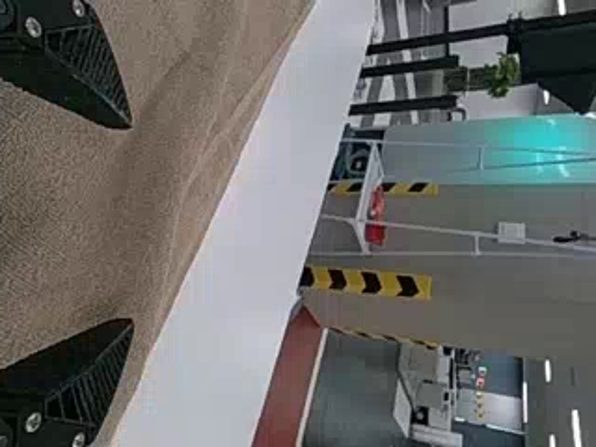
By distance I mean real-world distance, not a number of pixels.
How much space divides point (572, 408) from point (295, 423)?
269.90 inches

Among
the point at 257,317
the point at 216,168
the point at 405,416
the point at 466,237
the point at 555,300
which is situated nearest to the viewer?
the point at 216,168

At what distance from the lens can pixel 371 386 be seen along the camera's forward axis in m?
4.534

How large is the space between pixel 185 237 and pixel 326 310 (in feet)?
7.788

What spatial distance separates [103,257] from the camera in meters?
0.221

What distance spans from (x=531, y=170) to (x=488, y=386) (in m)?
12.436

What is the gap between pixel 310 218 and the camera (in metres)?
0.522

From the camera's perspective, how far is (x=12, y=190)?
0.177m

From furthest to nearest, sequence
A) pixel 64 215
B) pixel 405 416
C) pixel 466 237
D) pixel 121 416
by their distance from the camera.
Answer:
pixel 405 416 > pixel 466 237 > pixel 121 416 > pixel 64 215

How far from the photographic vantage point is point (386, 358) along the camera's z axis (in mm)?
5269

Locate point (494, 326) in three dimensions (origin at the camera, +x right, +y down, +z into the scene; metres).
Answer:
(1.040, 0.548, 2.158)

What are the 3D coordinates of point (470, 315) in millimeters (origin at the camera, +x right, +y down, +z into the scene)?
(896, 480, 2122)

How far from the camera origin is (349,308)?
2467mm

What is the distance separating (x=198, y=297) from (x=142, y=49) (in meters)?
0.181

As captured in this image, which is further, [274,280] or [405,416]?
[405,416]

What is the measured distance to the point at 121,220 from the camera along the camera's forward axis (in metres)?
0.232

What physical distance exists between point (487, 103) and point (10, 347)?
10388mm

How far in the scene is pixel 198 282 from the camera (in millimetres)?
317

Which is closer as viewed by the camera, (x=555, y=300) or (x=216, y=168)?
(x=216, y=168)

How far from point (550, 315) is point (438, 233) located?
0.633m

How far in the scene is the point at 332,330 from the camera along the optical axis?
3.009 meters

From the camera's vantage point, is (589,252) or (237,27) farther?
(589,252)

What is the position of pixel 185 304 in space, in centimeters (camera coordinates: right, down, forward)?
(-8.5, 6.1, 30.3)
